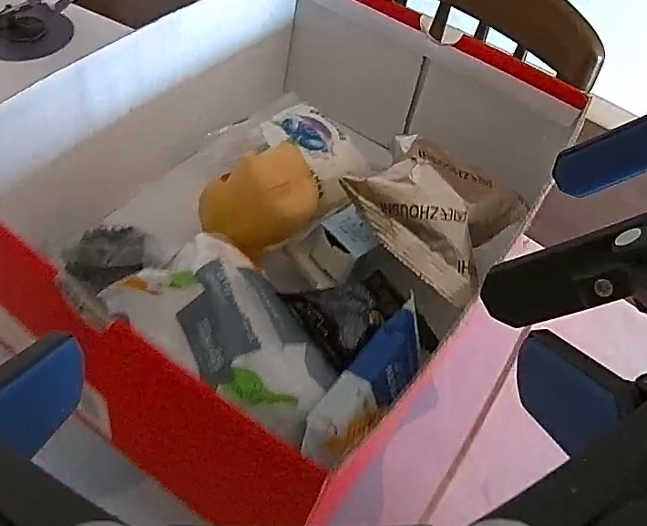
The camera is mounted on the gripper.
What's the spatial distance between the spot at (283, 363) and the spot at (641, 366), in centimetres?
approximately 22.4 centimetres

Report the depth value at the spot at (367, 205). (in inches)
approximately 12.3 inches

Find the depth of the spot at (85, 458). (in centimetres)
approximately 23.6 centimetres

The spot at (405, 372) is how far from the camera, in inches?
approximately 11.0 inches

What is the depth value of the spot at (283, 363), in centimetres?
approximately 25.9 centimetres

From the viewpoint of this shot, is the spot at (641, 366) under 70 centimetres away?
yes

